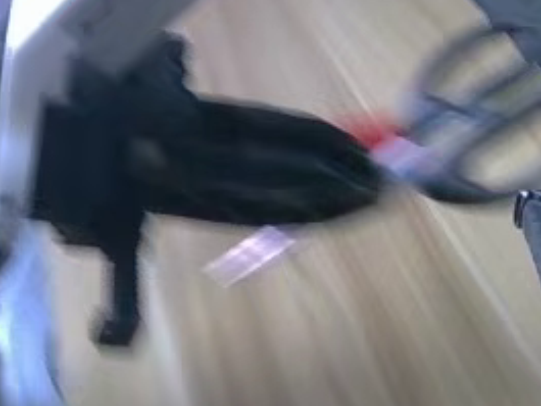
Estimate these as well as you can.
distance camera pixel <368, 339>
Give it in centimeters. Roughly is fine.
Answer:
Roughly 34 centimeters.
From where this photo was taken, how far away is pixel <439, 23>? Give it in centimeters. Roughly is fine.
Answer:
51 centimeters or so.
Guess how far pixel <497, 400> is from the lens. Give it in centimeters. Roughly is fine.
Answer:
Close to 32 centimeters.
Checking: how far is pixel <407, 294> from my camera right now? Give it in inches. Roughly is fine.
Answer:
I'd estimate 14 inches.
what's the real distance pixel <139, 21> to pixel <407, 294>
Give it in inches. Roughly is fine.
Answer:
They're about 8 inches apart.
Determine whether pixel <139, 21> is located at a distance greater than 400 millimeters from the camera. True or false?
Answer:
False.
